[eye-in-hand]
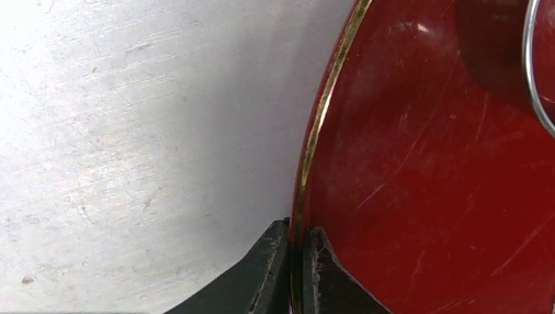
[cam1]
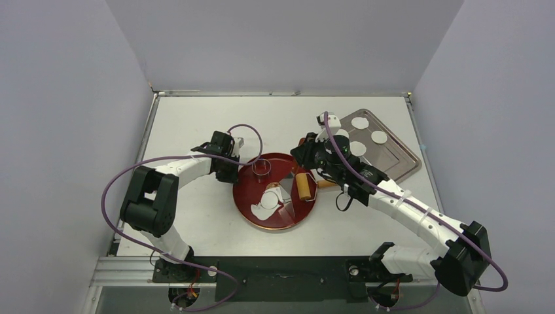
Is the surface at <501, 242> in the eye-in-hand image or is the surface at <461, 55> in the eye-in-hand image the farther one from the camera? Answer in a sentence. Depth comparison of the surface at <501, 242> in the eye-in-hand image and the surface at <461, 55> in the eye-in-hand image: the farther is the surface at <501, 242> in the eye-in-hand image.
